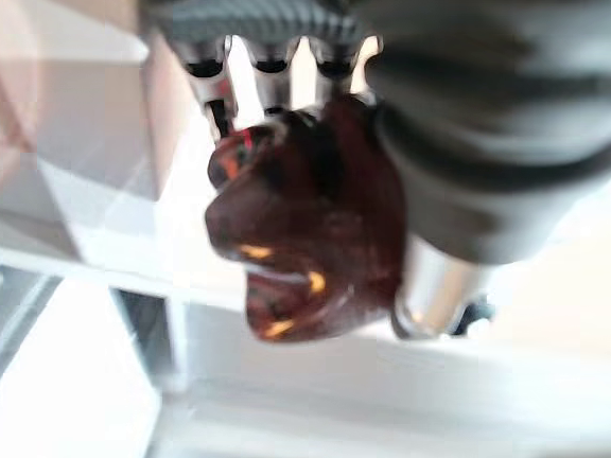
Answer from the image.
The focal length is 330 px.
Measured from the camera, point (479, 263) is 72 mm away.
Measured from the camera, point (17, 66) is 131 mm away.
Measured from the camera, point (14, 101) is 142 mm away.
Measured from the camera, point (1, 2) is 117 mm away.
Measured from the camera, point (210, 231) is 102 mm away.
